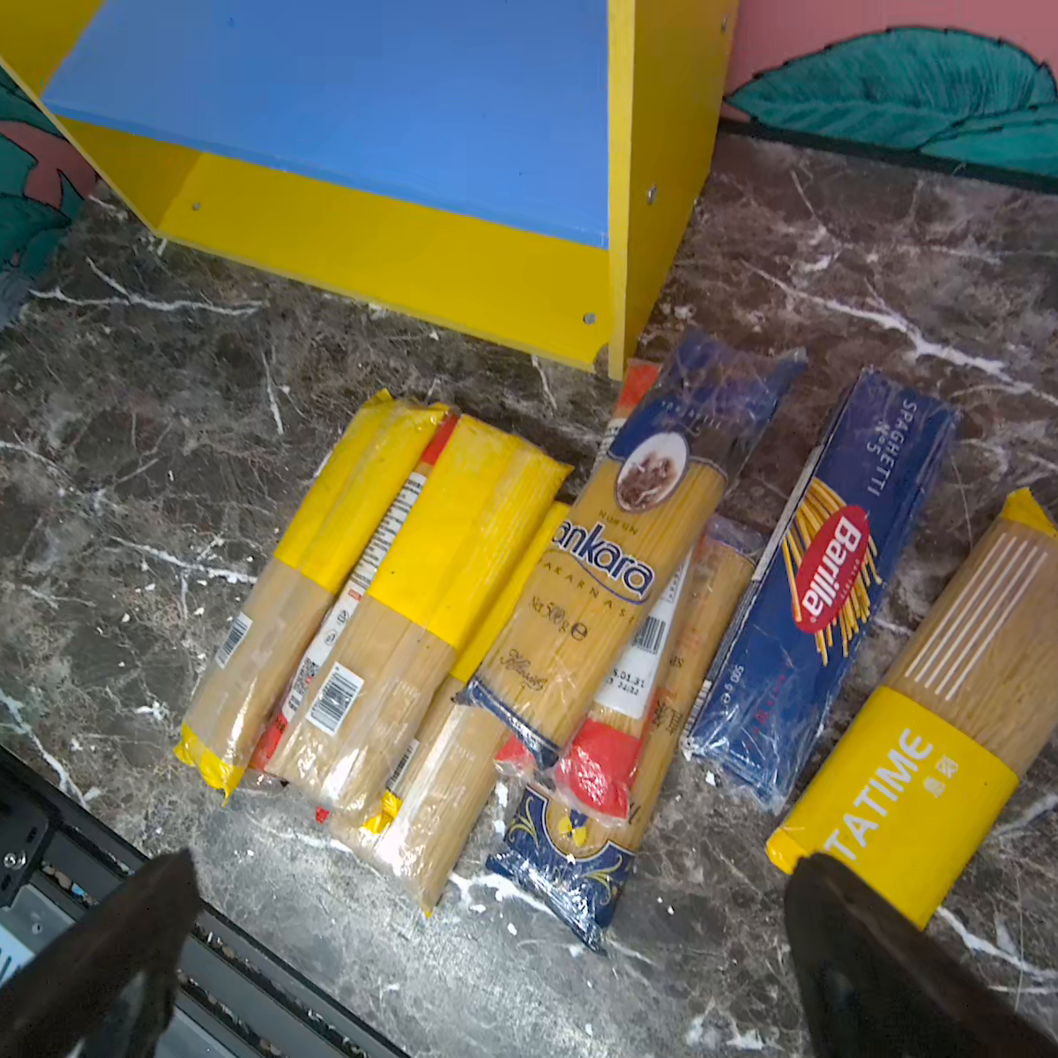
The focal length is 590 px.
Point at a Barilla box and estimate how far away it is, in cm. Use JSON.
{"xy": [844, 531], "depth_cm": 37.0}
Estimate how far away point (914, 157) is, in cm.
48.3
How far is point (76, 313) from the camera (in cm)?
61.5
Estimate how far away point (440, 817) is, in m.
0.388
